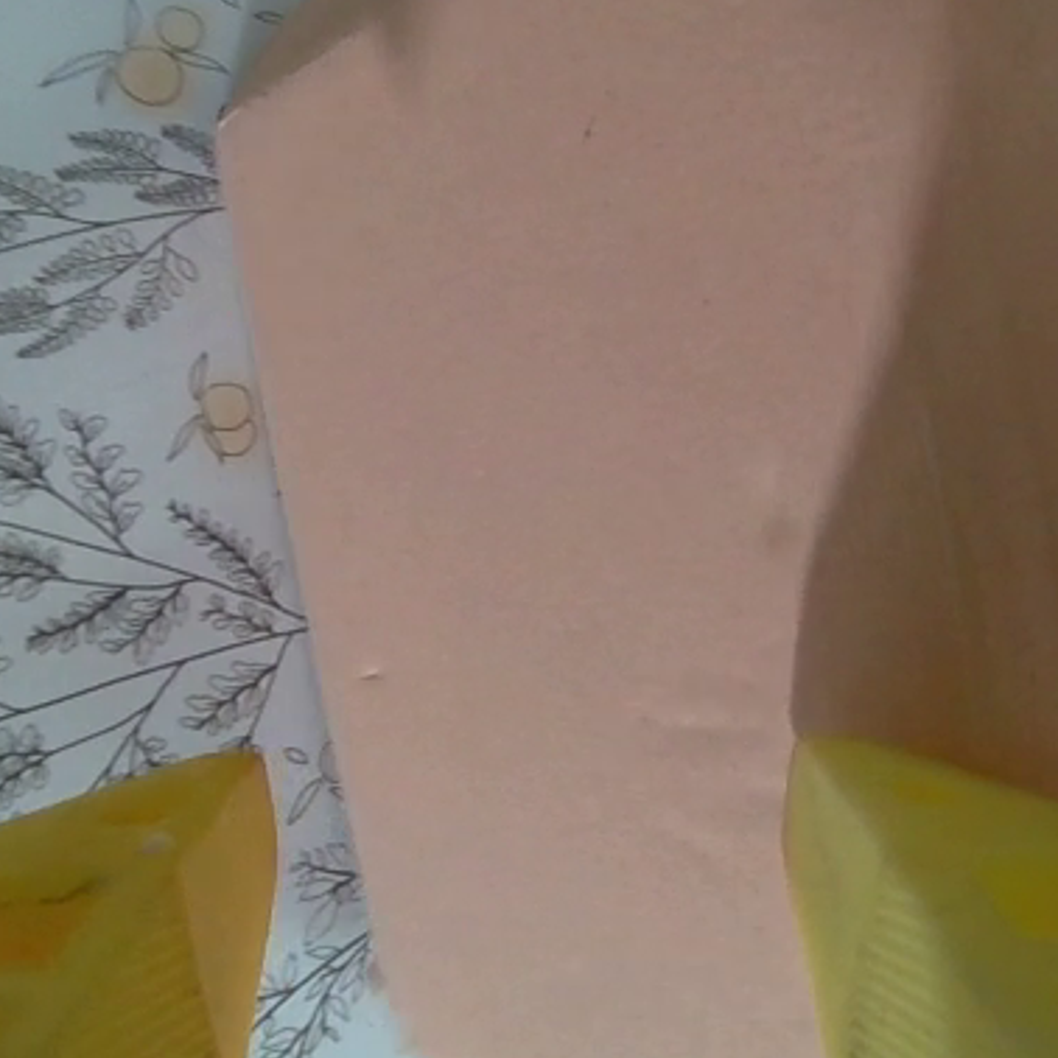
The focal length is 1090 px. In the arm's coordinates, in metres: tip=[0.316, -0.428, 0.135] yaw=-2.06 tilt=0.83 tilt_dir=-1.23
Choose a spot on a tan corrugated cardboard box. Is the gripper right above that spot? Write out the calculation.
Tan corrugated cardboard box: at (815, 183)
Where the gripper would land: (137, 676)
Error right in the picture ≈ 0.011 m
Error up in the picture ≈ 0.050 m
Picture right, in the arm's axes = (cos(yaw), sin(yaw)) = (cos(-2.06), sin(-2.06)) = (-0.470, -0.883)
Picture up, in the arm's axes = (-sin(yaw), cos(yaw)) = (0.883, -0.470)
Move = error right · picture right + error up · picture up = 0.011 · (-0.470, -0.883) + 0.050 · (0.883, -0.470) = (0.039, -0.033) m
Target = tip + move = (0.316, -0.428) + (0.039, -0.033) = (0.355, -0.461) m
Distance to move = √(0.039² + (-0.033)²) = 0.051 m
Lined up (within 0.02 m)? 0.051 ≥ 0.02, so no
